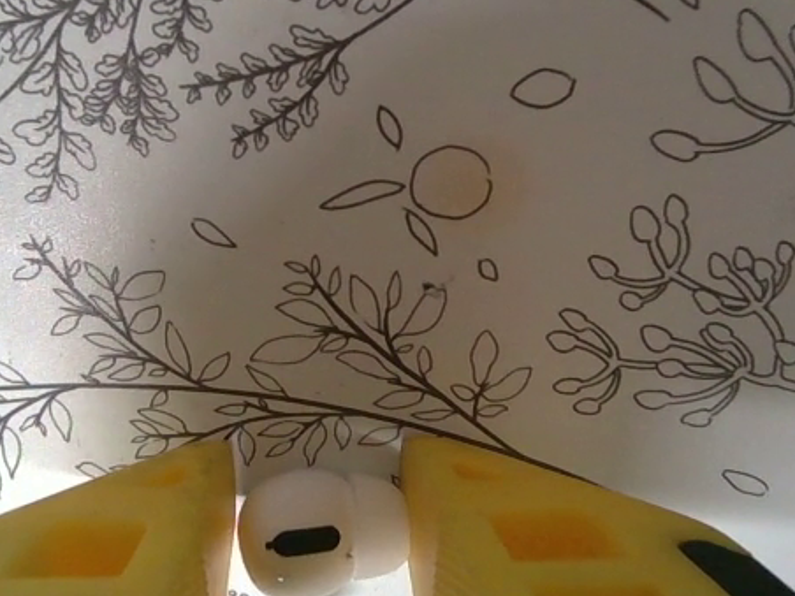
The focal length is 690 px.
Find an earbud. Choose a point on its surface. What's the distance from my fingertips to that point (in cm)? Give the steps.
Where the fingertips would meet: at (319, 470), depth ~ 9.3 cm
Earbud: at (319, 530), depth ~ 8.5 cm
Ahead = object depth - fingertip depth = 8.5 - 9.3 = -0.8 cm
Right of the fingertips ~ 0.0 cm
Down from the fingertips ~ 0.5 cm
Total distance = sqrt(ahead**2 + right**2 + down**2) = sqrt((-0.8)**2 + 0.0**2 + 0.5**2) = 0.9 cm
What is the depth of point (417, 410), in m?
0.09
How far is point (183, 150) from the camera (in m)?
0.08
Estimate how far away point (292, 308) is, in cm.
8.4
